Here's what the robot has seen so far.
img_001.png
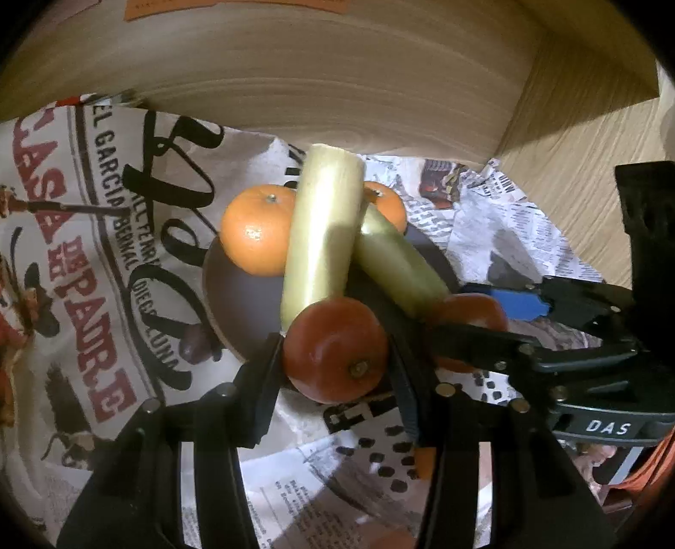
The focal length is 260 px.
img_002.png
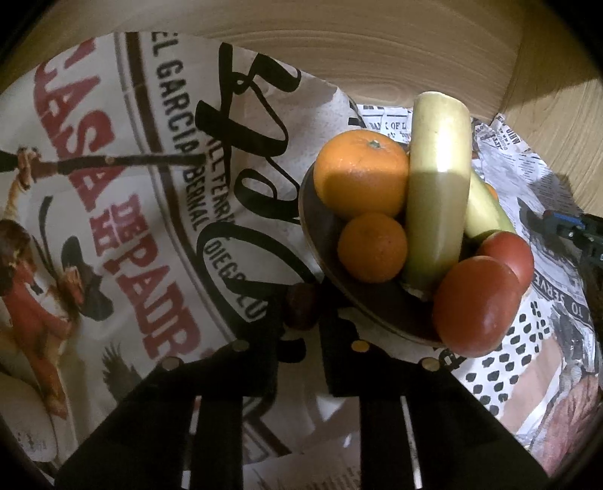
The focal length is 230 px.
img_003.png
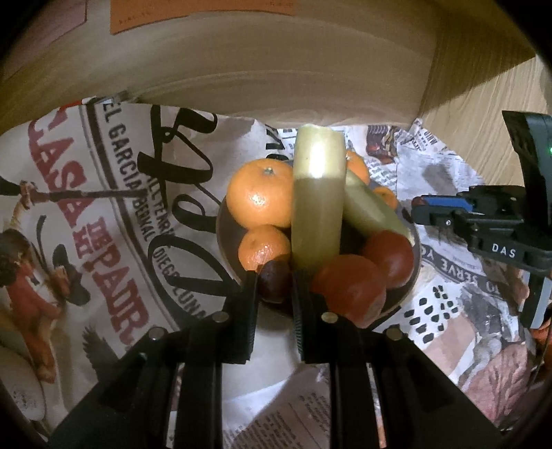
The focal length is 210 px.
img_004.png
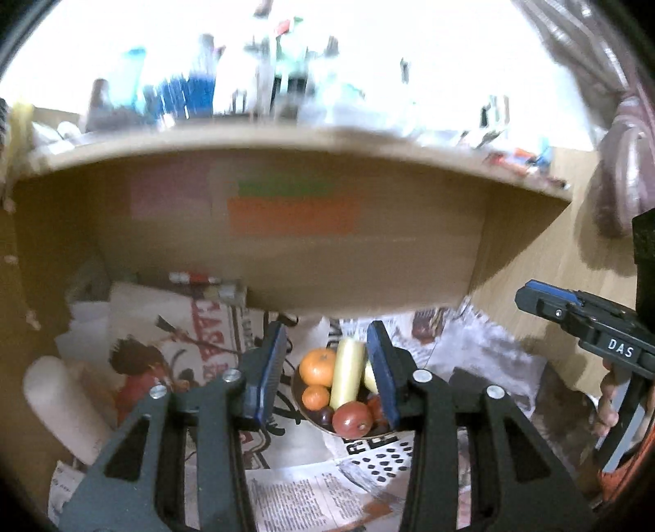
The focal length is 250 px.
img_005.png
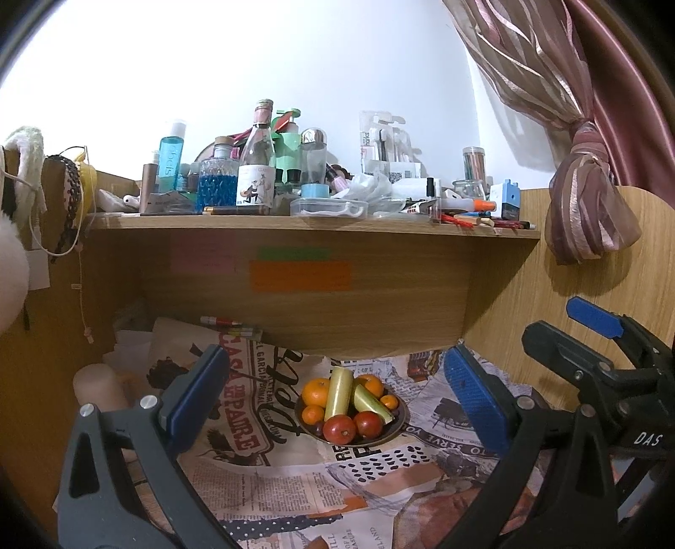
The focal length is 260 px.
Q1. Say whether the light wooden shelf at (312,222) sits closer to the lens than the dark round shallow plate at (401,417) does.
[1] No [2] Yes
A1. [2] Yes

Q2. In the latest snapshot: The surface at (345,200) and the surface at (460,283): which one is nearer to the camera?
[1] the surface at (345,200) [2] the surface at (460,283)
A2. [1] the surface at (345,200)

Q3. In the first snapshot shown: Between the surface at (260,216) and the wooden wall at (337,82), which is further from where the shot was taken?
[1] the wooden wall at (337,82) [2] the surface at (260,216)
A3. [1] the wooden wall at (337,82)

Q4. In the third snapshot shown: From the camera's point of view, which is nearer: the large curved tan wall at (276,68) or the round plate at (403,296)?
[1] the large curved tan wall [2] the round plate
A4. [2] the round plate

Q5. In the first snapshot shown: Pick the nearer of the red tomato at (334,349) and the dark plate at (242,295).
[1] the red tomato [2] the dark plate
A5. [1] the red tomato

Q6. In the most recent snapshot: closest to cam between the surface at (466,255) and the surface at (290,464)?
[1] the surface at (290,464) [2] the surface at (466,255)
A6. [1] the surface at (290,464)

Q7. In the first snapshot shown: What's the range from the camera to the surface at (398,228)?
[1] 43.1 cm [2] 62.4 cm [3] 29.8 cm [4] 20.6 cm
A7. [4] 20.6 cm

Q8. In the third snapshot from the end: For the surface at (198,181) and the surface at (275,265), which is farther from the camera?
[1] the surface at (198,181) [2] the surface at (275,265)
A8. [1] the surface at (198,181)

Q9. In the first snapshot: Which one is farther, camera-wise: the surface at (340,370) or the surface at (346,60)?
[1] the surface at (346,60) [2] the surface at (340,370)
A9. [1] the surface at (346,60)

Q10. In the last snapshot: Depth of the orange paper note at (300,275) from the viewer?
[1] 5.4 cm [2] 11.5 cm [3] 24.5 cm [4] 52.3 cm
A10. [4] 52.3 cm

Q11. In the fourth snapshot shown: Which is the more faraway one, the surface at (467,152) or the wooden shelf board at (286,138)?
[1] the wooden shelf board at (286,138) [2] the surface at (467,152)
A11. [2] the surface at (467,152)

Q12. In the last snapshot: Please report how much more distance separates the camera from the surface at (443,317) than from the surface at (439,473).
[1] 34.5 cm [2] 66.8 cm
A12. [1] 34.5 cm

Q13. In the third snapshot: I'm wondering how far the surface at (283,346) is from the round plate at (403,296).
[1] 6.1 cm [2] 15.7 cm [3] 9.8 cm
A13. [3] 9.8 cm

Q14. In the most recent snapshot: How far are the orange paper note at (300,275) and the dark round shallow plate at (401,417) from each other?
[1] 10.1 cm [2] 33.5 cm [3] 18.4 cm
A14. [2] 33.5 cm

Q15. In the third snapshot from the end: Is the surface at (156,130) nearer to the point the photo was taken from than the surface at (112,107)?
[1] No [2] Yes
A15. [1] No

